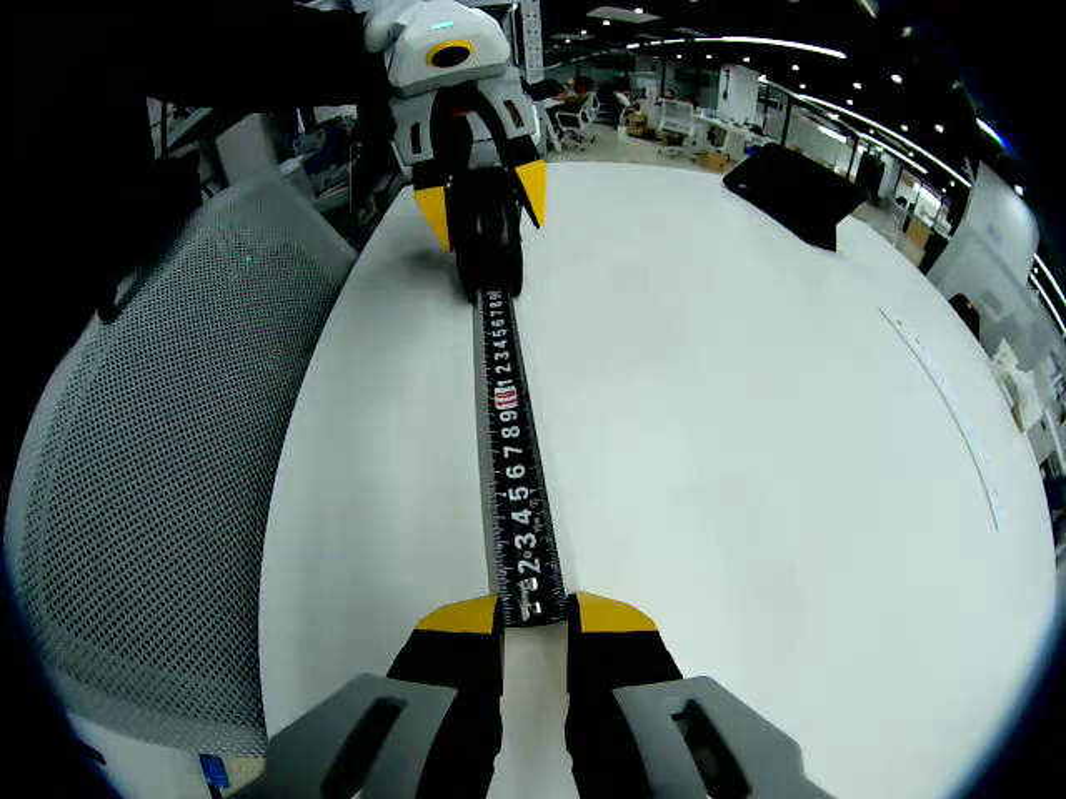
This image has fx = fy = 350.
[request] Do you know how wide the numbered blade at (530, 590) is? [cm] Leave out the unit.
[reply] 2.5
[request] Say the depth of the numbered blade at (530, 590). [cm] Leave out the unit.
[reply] 11.4
